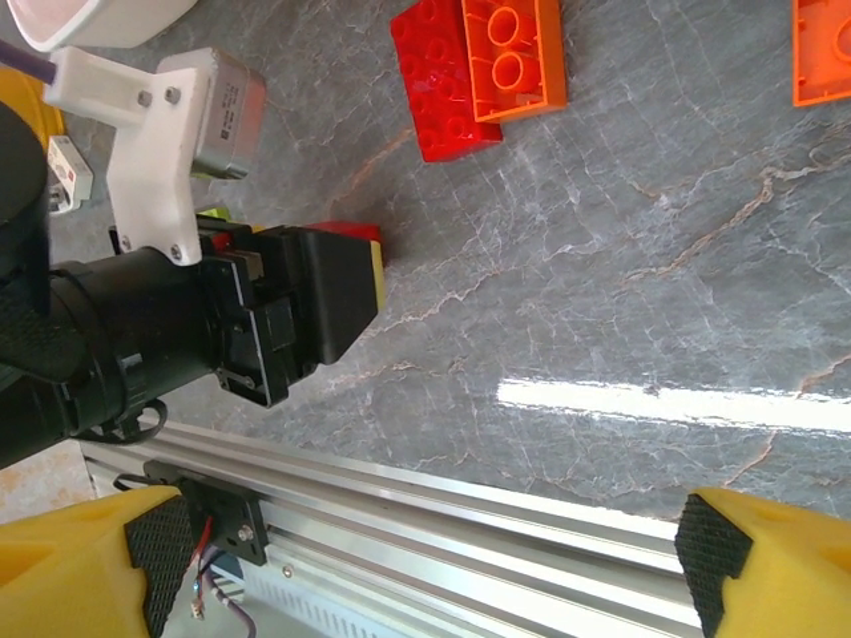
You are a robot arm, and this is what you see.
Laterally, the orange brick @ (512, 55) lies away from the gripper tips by 0.030 m to the right.
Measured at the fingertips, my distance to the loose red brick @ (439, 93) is 0.180 m.
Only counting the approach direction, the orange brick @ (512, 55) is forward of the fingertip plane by 0.149 m.
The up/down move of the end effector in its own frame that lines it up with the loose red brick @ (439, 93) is 0.061 m up.
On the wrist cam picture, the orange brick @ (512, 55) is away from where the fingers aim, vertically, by 0.075 m up.
